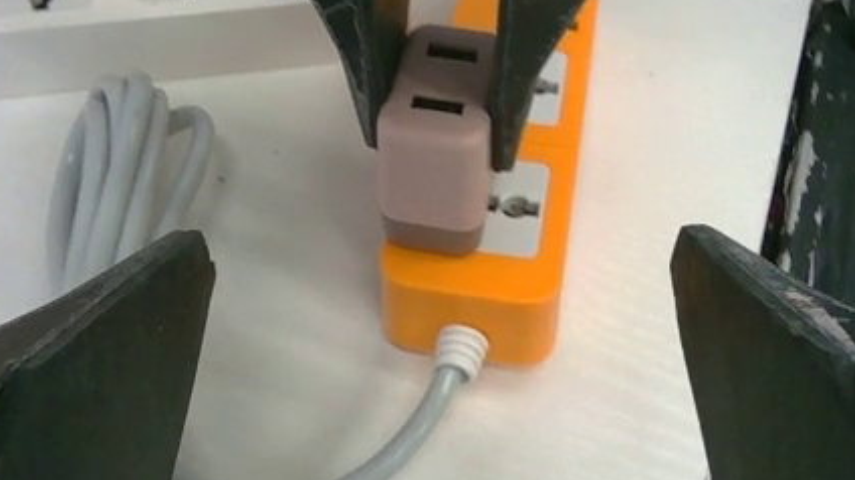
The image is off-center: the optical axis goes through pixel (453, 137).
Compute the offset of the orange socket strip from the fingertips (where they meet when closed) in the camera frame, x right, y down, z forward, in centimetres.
(1.2, 2.0, 7.3)
